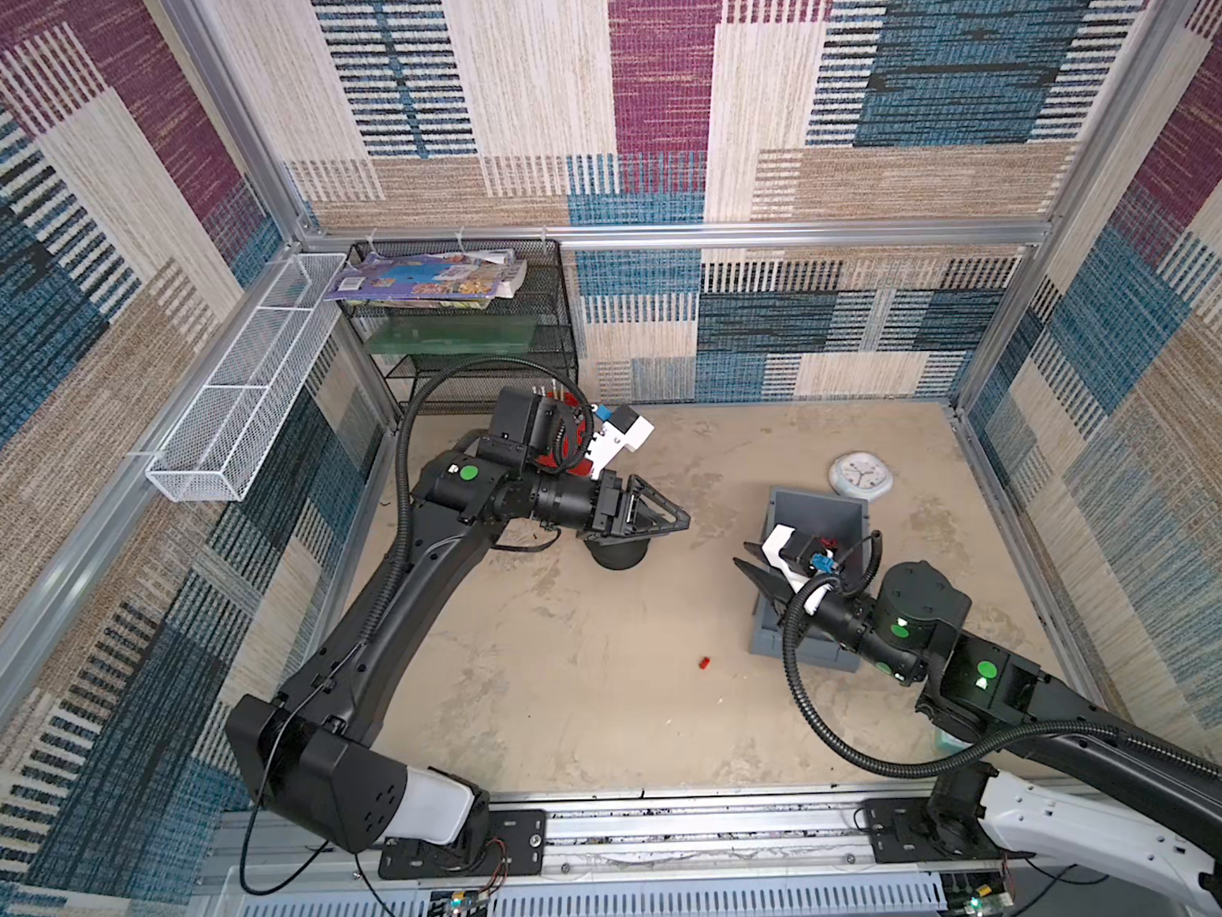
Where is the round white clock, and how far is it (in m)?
(868, 475), 1.086 m
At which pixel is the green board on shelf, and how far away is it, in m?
(415, 334), 1.000 m
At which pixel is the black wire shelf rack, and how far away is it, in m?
(425, 322), 1.050 m
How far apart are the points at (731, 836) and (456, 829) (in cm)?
34.9
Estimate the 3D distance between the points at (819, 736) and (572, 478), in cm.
32.5
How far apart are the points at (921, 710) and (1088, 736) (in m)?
0.121
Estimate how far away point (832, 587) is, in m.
0.591
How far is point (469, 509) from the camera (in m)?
0.496
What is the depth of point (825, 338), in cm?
116.4
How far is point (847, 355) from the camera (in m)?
1.187
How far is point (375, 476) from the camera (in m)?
1.196
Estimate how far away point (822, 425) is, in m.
1.202
